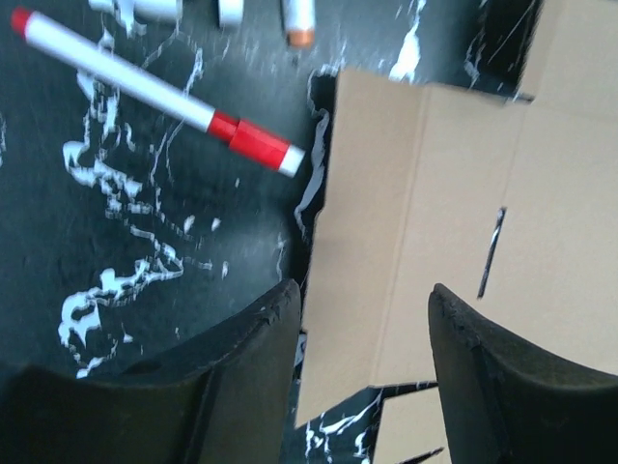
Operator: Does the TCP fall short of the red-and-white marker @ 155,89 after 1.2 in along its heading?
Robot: yes
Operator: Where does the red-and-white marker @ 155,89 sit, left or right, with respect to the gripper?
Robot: left
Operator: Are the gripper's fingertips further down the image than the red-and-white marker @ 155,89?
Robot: yes
